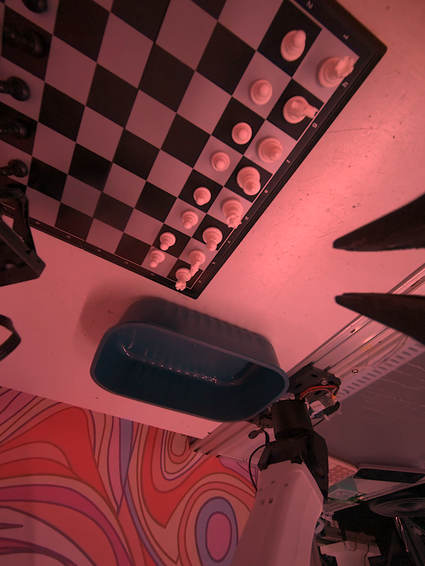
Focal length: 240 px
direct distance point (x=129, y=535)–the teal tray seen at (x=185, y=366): 0.359 meters
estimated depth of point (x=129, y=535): 0.474 meters
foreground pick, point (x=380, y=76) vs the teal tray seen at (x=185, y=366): Point (x=380, y=76)
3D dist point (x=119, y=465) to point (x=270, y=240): 0.582 meters
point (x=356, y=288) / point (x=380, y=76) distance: 0.222 meters
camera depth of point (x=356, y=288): 0.314 meters
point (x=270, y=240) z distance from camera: 0.279 meters
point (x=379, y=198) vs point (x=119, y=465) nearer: Point (x=379, y=198)
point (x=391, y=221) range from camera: 0.065 meters
